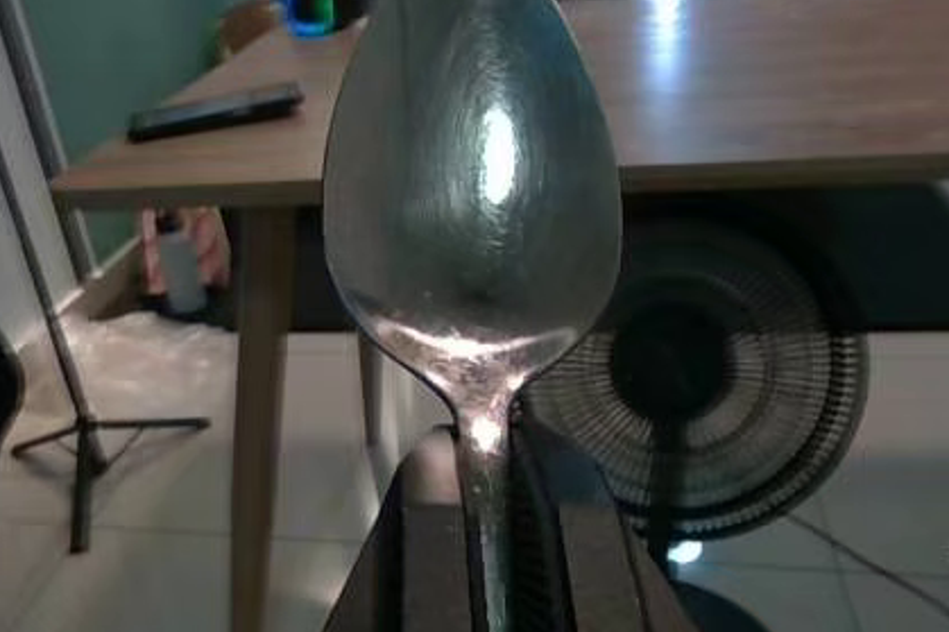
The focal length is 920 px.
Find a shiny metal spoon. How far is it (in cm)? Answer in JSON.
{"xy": [472, 184], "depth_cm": 12.2}
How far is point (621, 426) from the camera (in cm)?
82.5
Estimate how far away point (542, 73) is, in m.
0.13
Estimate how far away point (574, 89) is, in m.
0.13
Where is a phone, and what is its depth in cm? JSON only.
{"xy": [275, 100], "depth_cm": 76.2}
